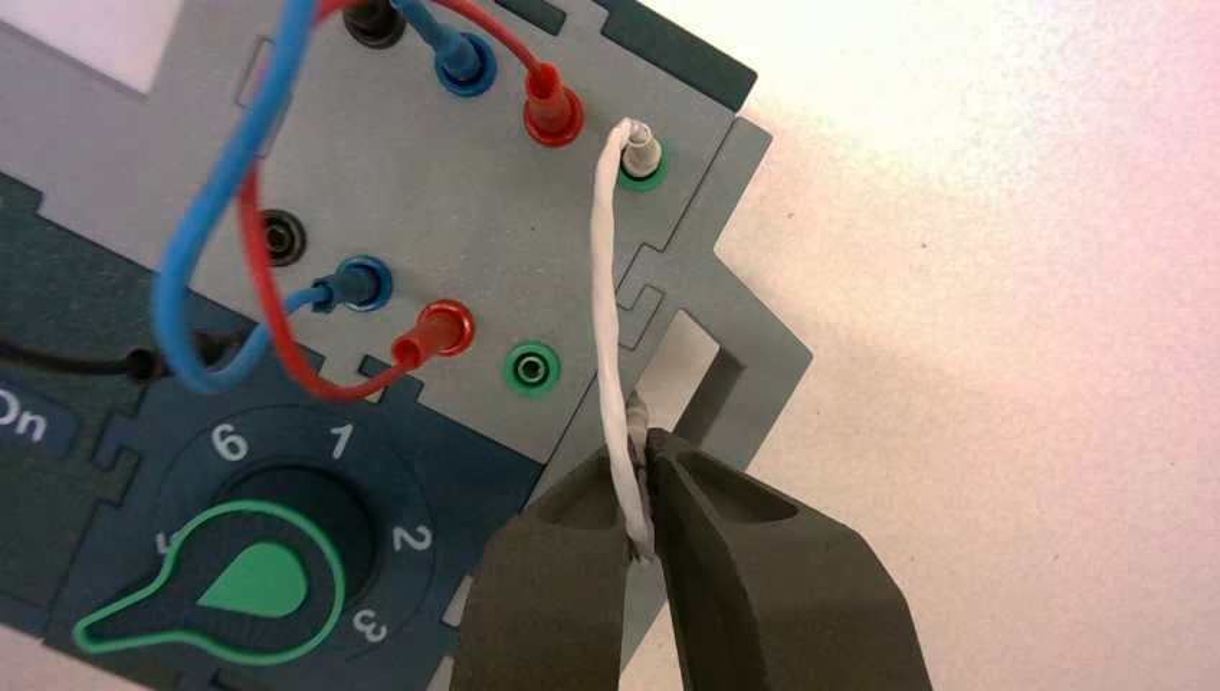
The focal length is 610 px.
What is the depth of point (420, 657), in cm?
16.8
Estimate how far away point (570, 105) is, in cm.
13.3
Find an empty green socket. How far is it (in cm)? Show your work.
Pixel: (530, 367)
Edge pixels: (505, 367), (560, 367)
Span in pixels = 560 - 505 = 55 px
Physical span ~ 1.4 cm
Depth = focal length * physical span / span in pixels = 610 * 1.4 / 55 = 15.5 cm
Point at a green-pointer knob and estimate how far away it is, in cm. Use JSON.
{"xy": [246, 577], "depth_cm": 14.0}
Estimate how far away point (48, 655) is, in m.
0.26
